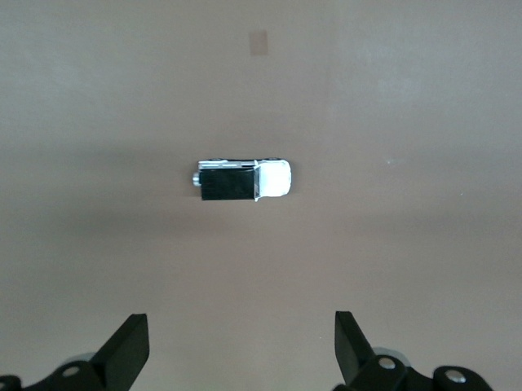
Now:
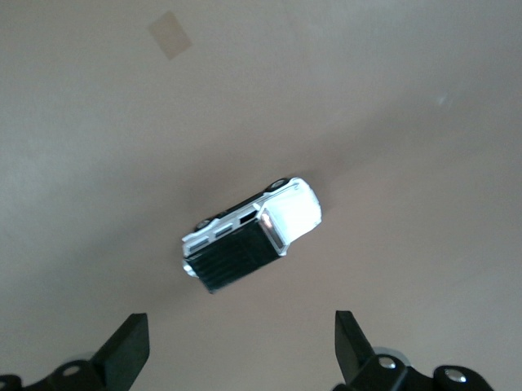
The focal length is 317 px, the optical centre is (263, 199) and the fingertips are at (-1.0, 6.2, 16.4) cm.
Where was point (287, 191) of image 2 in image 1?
[277, 164]
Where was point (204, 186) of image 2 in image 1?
[228, 138]
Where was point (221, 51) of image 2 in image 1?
[281, 67]
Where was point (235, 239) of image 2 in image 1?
[234, 173]
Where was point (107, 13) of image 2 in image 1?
[231, 12]
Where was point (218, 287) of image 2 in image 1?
[208, 199]
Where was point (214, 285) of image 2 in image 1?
[207, 196]
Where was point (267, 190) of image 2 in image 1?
[265, 159]
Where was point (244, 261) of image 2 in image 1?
[233, 189]
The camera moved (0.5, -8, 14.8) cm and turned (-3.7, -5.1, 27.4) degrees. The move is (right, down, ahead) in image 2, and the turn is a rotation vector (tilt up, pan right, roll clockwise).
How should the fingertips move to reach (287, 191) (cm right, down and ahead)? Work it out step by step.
In image 1: (277, 164)
Lens distortion: small
With the camera's turn undone = (277, 164) rotated by (3.7, 5.1, -27.4) degrees = (282, 134)
Shift in y = 134 - 191 = -57 px
Pixels from centre = 134 - 199 = -65 px
Depth = (focal length * move down - pixels from centre * move ahead) / shift = (317 * (-8) - (-65) * 14.8) / (-57) = (-2536 - (-962)) / (-57) = -1574 / (-57) = 27.6 cm
Right of the camera = (x - centre x) * depth / focal length = (287 - 263) * 27.6 / 317 = 2.1 cm
Down from the camera = (y - centre y) * depth / focal length = (191 - 199) * 27.6 / 317 = -0.7 cm
From the fingertips = (right, down, depth) - fingertips = (2.1, -0.7, 27.6) - (-1.0, 6.2, 16.4) = (3.1, -6.9, 11.2) cm
Between the fingers? no
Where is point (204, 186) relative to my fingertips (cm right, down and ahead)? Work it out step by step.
In image 1: (228, 138)
Lens distortion: small
With the camera's turn undone = (228, 138) rotated by (3.7, 5.1, -27.4) degrees = (226, 134)
Shift in y = 134 - 186 = -52 px
Pixels from centre = 134 - 199 = -65 px
Depth = (focal length * move down - pixels from centre * move ahead) / shift = (317 * (-8) - (-65) * 14.8) / (-52) = (-2536 - (-962)) / (-52) = -1574 / (-52) = 30.3 cm
Right of the camera = (x - centre x) * depth / focal length = (204 - 263) * 30.3 / 317 = -5.6 cm
Down from the camera = (y - centre y) * depth / focal length = (186 - 199) * 30.3 / 317 = -1.2 cm
From the fingertips = (right, down, depth) - fingertips = (-5.6, -1.2, 30.3) - (-1.0, 6.2, 16.4) = (-4.6, -7.4, 13.9) cm
Between the fingers? no
